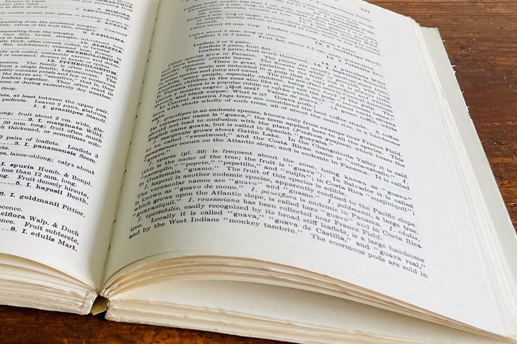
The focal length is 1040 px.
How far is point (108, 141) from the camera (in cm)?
47.8
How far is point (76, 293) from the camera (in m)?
0.413
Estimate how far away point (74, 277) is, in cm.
41.1
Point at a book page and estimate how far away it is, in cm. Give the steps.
Pixel: (301, 146)
Edge pixels: (155, 41), (511, 321)
Size in pixels = sqrt((511 - 155)^2 + (321 - 41)^2) = 453 px
Real size ≈ 20.1 cm
Depth = focal length * real size / size in pixels = 1040 * 20.1 / 453 = 46.1 cm
